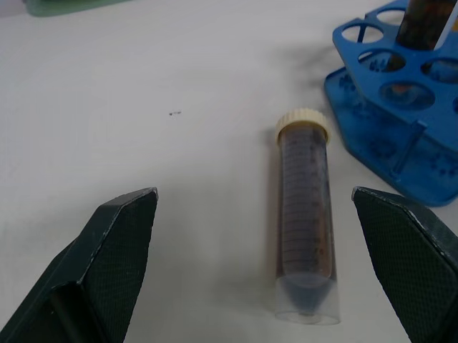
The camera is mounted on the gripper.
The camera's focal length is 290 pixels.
Give the true size of the maroon tube at (306, 235) along its longest axis. Report lengths in inches. Roughly is fine. Leave out the unit.
Answer: 5
I'm about to grab the maroon tube at (306, 235). How wide is it? Report lengths in inches. Roughly is fine. Leave out the unit.
Answer: 1
